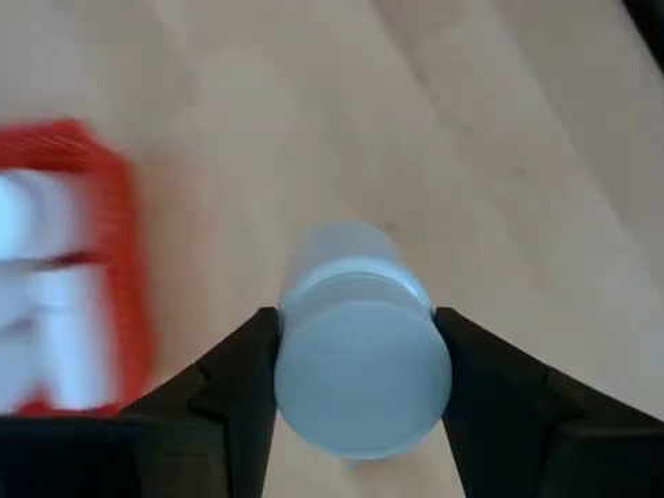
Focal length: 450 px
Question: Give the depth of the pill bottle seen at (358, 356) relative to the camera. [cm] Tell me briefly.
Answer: About 8.7 cm from the camera.

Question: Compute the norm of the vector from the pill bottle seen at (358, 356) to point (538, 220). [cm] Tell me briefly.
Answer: It comes to 18.6 cm.

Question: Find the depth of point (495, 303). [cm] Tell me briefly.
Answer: Maybe 24.3 cm.

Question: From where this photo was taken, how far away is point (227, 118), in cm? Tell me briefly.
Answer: I'd estimate 24.0 cm.

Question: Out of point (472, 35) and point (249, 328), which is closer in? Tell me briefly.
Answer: Point (249, 328), by the look of it.

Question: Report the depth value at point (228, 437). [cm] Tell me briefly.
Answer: Roughly 6.4 cm.

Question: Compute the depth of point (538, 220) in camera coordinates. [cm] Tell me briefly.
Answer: The depth is 23.9 cm.

